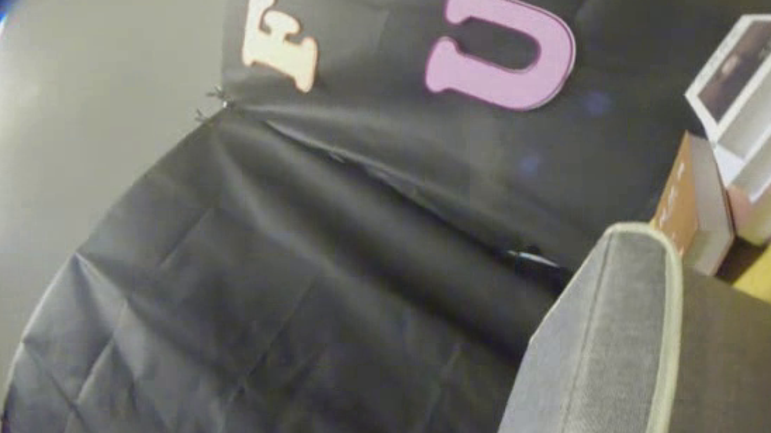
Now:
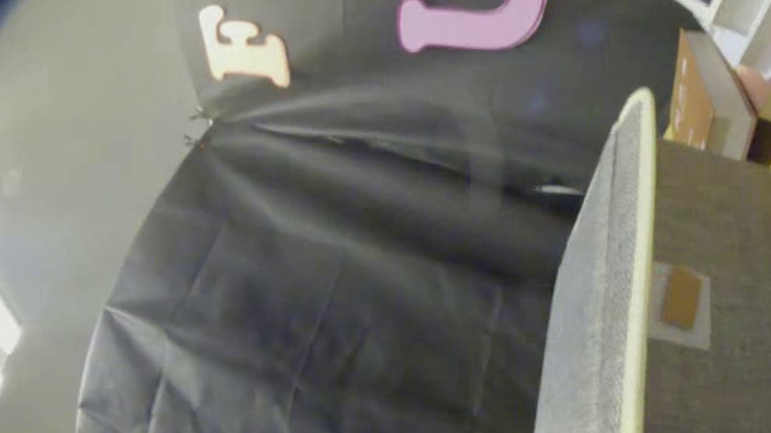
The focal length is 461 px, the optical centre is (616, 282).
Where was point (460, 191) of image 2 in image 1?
[441, 239]
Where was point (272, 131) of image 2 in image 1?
[279, 131]
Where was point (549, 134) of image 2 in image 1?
[539, 203]
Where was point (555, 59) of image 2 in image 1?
[559, 127]
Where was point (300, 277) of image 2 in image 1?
[270, 283]
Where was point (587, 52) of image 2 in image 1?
[590, 125]
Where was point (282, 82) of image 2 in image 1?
[304, 86]
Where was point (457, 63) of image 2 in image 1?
[470, 113]
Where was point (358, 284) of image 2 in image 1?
[323, 304]
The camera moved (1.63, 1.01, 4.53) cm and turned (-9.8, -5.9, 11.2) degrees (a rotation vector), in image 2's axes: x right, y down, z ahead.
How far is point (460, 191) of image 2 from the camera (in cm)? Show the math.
In image 1: (441, 239)
Lens distortion: too large to triangulate
Depth ≈ 106.8 cm
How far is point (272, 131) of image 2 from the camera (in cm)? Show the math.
In image 1: (279, 131)
Lens distortion: too large to triangulate
Depth ≈ 98.2 cm
